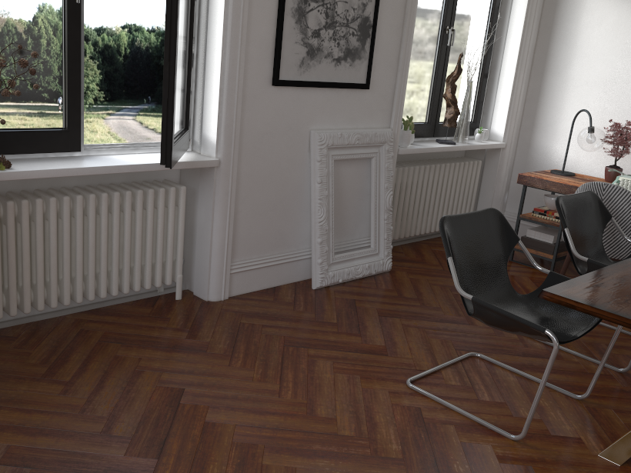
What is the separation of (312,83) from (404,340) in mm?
1709

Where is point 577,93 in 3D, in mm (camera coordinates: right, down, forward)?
(2264, -1237, 6030)

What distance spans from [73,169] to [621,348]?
3.33 metres

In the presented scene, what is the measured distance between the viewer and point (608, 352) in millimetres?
3372

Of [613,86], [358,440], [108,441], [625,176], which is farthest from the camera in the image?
[613,86]

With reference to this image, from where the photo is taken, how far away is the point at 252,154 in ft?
13.8

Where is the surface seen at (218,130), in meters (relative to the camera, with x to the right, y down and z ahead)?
(-0.56, -0.62, 3.97)

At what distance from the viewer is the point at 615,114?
583cm

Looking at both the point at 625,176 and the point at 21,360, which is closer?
the point at 21,360

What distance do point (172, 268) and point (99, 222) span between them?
0.61 m

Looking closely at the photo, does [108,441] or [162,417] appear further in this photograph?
[162,417]

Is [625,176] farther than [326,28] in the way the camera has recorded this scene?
Yes

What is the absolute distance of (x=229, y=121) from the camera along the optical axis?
3.97m

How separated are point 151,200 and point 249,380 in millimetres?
1249

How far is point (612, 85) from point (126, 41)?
4643 millimetres

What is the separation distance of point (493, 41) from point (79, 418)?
494 centimetres

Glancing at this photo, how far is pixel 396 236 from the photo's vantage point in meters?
5.70

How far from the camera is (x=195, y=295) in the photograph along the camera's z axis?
4.32 m

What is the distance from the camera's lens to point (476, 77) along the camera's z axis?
6.22 metres

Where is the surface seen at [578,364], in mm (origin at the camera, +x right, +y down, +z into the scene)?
(1487, 725, 3919)

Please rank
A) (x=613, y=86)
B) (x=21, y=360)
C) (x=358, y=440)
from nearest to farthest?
(x=358, y=440)
(x=21, y=360)
(x=613, y=86)

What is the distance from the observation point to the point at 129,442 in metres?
2.70

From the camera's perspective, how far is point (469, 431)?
3071 mm
